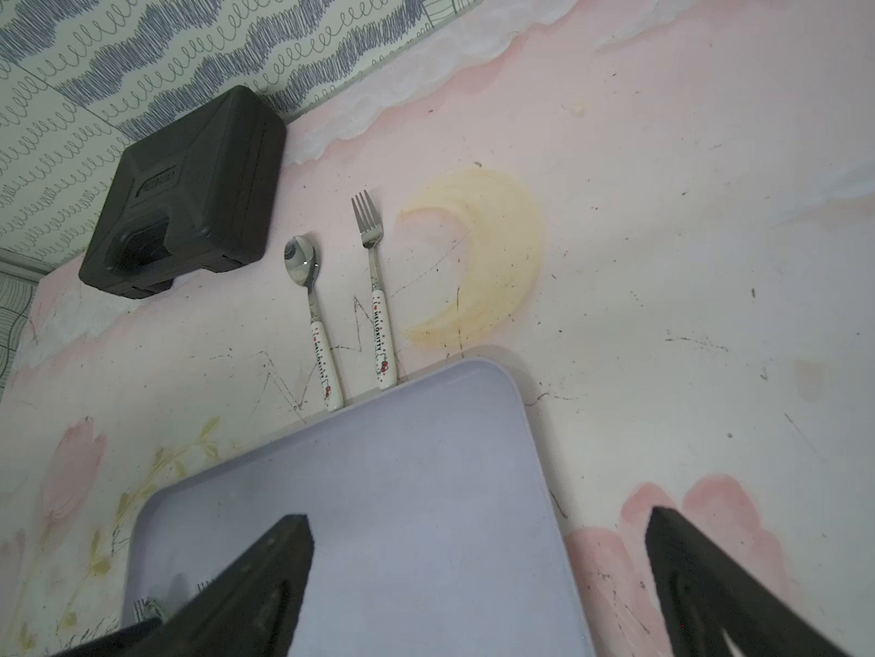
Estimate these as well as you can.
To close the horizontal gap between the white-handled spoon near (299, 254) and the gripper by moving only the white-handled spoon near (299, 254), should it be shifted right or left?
right

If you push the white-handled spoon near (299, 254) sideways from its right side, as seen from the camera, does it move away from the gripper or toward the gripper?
away from the gripper

